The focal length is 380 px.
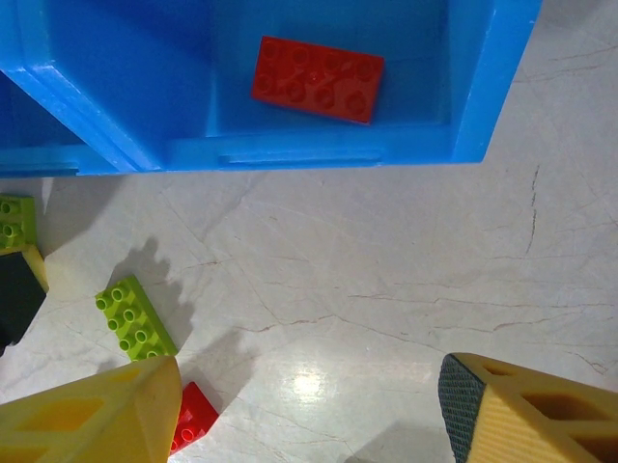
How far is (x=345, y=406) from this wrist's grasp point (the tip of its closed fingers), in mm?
168

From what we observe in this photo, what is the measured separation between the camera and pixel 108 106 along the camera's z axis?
144 millimetres

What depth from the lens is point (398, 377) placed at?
0.229 meters

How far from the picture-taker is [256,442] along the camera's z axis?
261mm

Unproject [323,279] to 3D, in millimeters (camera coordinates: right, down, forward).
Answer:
(12, 28, 230)

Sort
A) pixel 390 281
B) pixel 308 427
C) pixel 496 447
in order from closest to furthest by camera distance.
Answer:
pixel 496 447 < pixel 390 281 < pixel 308 427

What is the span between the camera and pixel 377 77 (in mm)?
182

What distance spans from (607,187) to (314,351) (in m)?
0.182

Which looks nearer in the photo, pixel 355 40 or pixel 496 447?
pixel 496 447

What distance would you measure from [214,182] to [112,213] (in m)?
0.081

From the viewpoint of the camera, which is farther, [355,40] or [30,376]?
[30,376]

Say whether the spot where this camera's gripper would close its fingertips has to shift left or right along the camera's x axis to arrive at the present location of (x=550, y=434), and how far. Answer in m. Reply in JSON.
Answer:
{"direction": "right", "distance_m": 0.036}

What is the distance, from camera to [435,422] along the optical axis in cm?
22.8

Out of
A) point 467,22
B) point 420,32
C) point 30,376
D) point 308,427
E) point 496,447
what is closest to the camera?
point 496,447

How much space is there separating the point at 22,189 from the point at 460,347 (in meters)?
0.316

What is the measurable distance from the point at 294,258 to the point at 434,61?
0.132 m

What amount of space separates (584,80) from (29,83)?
0.237 m

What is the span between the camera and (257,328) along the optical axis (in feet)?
0.808

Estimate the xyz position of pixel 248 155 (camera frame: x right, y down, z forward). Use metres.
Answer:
(-0.025, -0.035, 0.171)

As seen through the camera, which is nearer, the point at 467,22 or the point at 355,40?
the point at 467,22

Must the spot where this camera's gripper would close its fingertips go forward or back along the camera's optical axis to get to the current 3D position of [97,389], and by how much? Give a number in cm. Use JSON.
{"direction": "back", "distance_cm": 2.0}

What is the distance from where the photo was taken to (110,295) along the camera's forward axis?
0.847 ft

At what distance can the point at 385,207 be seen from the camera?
0.214 meters

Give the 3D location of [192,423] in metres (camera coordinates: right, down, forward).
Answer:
(-0.073, 0.126, 0.247)

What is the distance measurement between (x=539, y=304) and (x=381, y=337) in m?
0.087

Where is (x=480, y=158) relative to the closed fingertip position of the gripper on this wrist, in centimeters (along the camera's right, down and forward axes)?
(6.6, -6.4, 5.2)

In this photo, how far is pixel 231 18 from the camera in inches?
8.39
